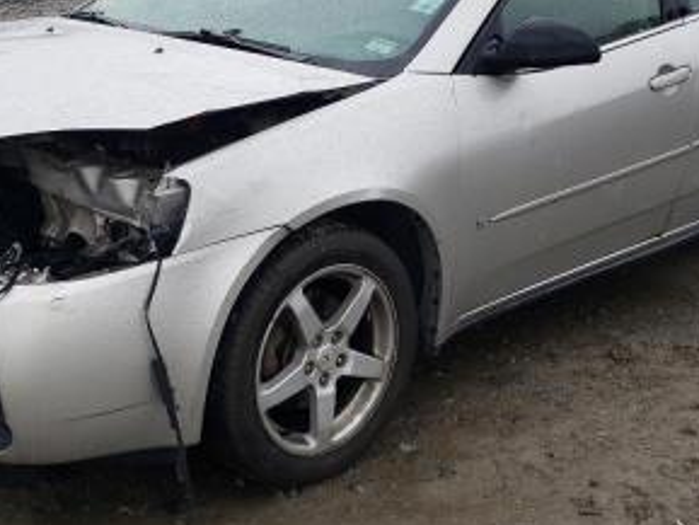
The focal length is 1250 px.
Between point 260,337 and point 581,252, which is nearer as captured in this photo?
point 260,337

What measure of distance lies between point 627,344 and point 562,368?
1.13 ft

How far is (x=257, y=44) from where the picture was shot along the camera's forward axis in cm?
373

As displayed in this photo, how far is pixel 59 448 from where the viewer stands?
9.56 ft

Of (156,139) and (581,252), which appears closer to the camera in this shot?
(156,139)

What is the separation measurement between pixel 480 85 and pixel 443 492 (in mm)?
1148

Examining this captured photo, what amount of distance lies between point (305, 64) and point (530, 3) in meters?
0.81

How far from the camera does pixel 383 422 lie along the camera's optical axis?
3.53 metres

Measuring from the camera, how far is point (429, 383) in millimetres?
4062

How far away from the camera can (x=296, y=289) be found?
10.4ft

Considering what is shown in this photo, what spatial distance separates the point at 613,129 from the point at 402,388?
1132 mm

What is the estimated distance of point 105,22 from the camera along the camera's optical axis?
4.25m

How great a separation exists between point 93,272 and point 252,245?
1.28ft

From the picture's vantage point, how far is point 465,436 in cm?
371

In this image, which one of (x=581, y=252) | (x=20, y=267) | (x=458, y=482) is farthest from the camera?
(x=581, y=252)

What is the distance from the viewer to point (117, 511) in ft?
10.6

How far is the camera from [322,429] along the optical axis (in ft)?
11.0

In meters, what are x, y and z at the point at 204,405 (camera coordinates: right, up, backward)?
(-0.35, -0.35, -3.06)

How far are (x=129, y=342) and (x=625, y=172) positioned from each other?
6.30ft

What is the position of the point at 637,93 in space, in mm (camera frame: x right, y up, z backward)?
(936, 553, -4091)

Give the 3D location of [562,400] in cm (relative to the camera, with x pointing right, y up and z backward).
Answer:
(66, -43, -396)

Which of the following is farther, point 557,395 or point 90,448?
point 557,395

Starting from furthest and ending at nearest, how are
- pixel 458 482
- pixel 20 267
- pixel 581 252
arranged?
pixel 581 252, pixel 458 482, pixel 20 267
